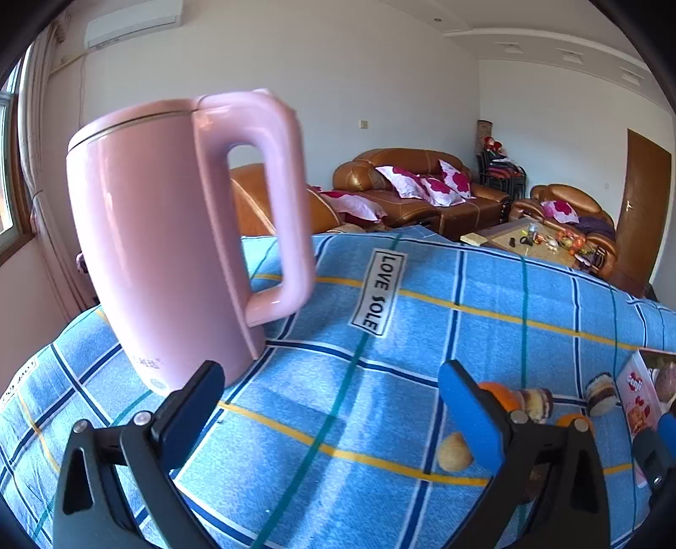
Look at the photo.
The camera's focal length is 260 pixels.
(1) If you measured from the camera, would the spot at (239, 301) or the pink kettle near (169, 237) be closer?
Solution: Should be the pink kettle near (169, 237).
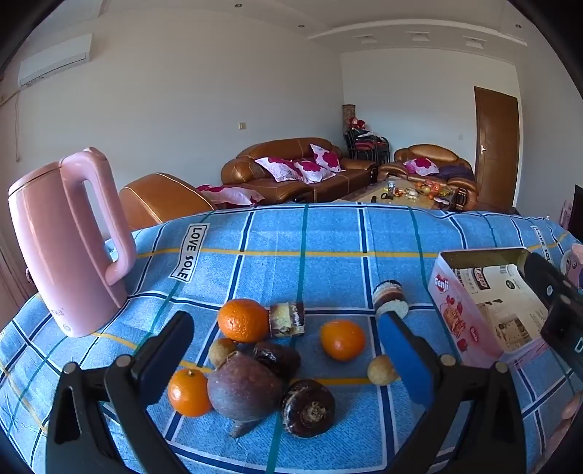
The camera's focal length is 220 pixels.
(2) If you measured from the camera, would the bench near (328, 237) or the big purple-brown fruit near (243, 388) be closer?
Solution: Should be the big purple-brown fruit.
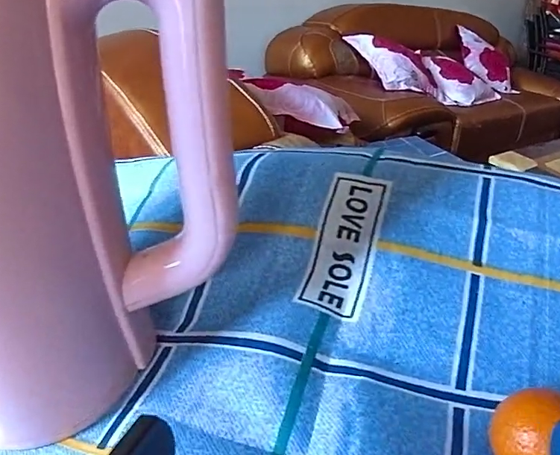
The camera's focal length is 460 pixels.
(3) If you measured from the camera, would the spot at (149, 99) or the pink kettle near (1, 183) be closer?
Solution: Should be the pink kettle near (1, 183).
